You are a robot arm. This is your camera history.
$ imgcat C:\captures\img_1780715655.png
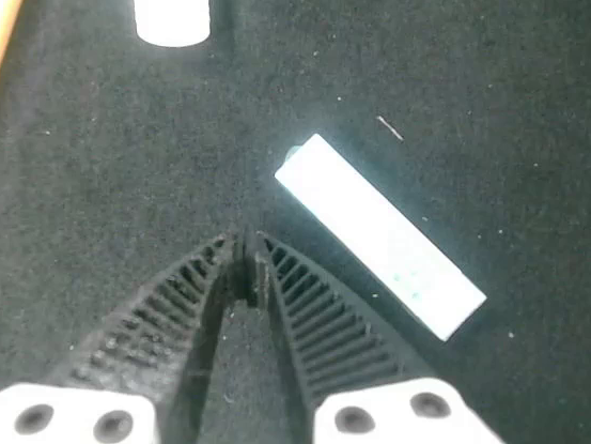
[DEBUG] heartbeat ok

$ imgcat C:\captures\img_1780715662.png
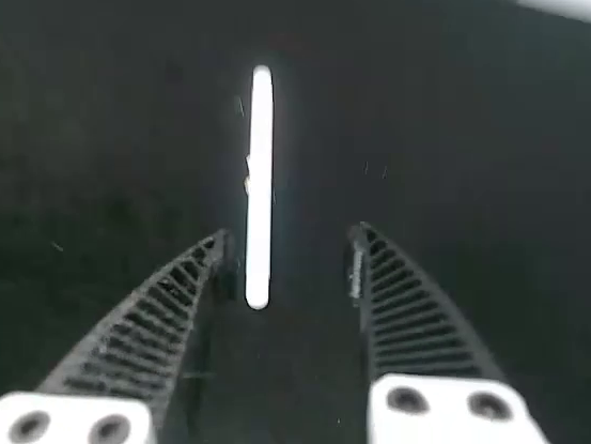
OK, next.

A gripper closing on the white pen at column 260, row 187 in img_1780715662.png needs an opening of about 1.6 centimeters.
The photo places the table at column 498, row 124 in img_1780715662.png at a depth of 33.1 centimeters.
